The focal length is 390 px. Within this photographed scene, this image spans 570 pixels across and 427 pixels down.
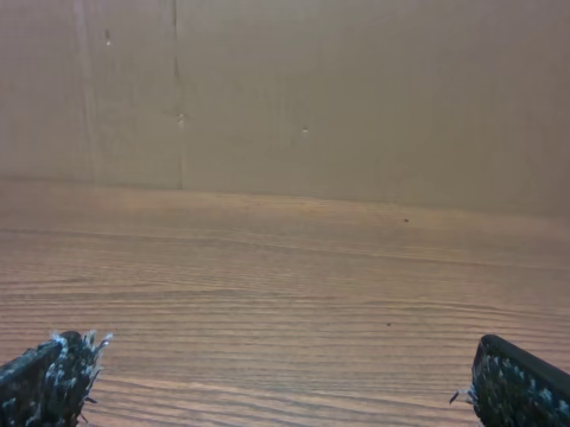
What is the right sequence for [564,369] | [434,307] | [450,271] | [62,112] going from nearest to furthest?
[564,369]
[434,307]
[450,271]
[62,112]

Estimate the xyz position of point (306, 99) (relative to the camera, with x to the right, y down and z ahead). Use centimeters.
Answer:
(3.3, -17.2, 57.7)

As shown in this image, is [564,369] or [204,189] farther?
[204,189]

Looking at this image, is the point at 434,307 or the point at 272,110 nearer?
the point at 434,307

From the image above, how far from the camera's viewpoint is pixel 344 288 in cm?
42.2

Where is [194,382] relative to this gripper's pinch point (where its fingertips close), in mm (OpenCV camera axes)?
(-72, 98, 207)

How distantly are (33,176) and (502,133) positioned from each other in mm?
759

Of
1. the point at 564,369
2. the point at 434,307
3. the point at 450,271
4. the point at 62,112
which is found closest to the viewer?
the point at 564,369

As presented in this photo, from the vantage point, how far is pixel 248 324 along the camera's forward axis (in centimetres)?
36.4

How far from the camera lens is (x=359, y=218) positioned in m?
0.576

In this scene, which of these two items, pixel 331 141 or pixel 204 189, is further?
pixel 204 189

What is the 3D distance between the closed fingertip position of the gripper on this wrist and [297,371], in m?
0.241

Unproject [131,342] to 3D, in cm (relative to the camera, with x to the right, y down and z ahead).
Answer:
(-13.4, 11.2, 33.5)

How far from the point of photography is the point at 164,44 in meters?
0.552

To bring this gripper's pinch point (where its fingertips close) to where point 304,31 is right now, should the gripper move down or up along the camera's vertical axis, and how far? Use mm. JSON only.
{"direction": "up", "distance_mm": 291}

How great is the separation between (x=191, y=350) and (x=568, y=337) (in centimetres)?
35.6

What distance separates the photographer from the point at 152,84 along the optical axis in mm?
576

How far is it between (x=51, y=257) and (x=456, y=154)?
0.581m

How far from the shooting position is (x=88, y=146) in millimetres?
618

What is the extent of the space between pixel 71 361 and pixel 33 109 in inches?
25.39

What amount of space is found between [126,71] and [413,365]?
54.1 centimetres

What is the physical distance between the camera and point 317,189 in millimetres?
635

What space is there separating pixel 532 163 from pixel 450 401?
465mm

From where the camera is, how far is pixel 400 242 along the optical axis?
520 millimetres

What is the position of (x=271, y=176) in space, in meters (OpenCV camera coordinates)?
(-0.022, -0.061, 0.629)

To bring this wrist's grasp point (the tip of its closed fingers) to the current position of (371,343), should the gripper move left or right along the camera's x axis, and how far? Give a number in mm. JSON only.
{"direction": "right", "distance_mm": 78}

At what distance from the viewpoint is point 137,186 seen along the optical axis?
2.105 feet
